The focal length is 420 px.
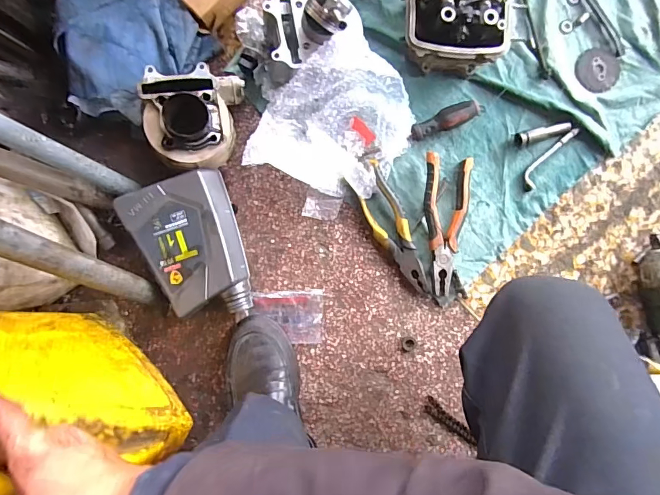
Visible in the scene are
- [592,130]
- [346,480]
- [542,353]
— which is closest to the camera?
[346,480]

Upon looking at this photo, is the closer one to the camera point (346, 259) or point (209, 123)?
point (209, 123)

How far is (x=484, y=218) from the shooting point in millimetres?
592

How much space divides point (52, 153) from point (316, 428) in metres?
0.482

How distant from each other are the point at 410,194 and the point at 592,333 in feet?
1.005

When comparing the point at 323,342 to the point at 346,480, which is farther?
the point at 323,342

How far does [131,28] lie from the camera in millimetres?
576

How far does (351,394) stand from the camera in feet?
1.976

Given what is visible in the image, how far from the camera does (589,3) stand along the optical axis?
586 mm

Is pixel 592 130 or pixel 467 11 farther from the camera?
pixel 592 130

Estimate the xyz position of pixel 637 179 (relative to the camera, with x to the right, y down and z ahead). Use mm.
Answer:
(449, -100, 586)

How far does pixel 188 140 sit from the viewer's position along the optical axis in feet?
1.760

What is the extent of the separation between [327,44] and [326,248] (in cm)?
26.8

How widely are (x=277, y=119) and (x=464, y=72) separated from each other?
0.908 feet

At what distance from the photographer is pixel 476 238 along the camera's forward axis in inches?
23.39

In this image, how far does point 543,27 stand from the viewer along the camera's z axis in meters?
0.583

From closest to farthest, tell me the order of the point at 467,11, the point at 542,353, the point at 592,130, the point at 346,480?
the point at 346,480 → the point at 542,353 → the point at 467,11 → the point at 592,130

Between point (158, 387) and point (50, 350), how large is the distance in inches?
5.37

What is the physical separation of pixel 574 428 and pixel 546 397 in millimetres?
29

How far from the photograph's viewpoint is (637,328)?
1.921ft

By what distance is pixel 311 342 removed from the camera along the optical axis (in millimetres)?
604

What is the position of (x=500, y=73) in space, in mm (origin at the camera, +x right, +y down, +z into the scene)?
(250, -255, 594)

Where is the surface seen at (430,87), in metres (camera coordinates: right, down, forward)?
(0.146, -0.233, 0.596)
